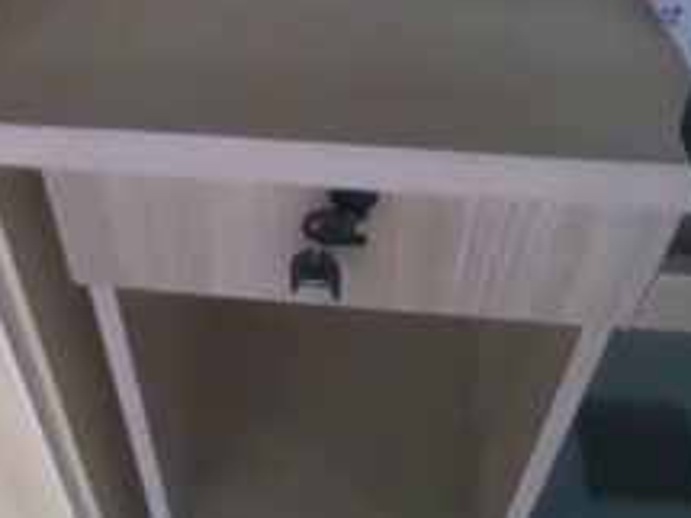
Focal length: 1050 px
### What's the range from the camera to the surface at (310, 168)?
17.0 in.

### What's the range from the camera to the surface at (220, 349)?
38.7 in.

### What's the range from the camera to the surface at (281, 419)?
37.8 in.

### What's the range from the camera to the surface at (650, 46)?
18.3 in.

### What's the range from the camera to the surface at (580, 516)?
41.9 in.

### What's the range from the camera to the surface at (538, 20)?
18.5 in.

